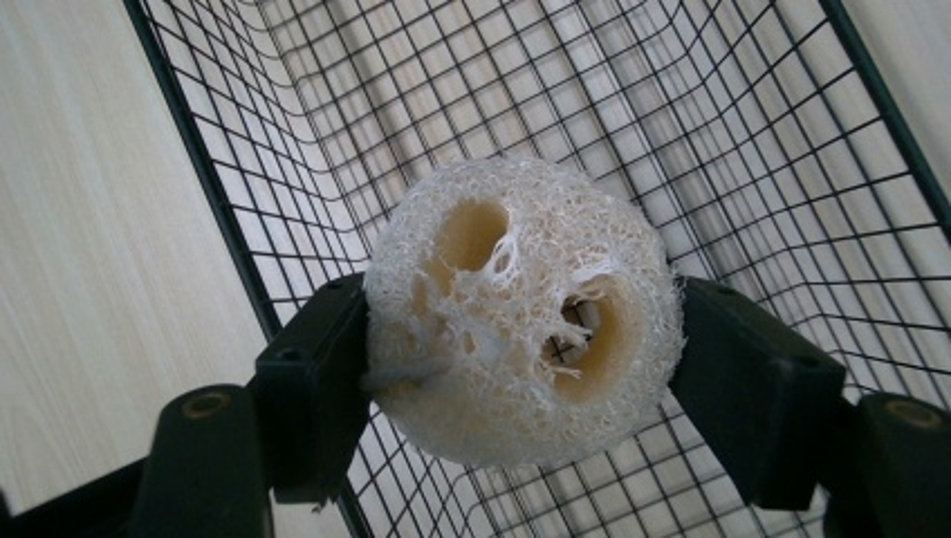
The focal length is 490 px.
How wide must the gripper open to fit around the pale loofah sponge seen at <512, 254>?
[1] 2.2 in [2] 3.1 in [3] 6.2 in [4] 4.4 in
1
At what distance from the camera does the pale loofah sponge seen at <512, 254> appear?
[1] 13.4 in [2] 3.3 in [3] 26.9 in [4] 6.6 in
2
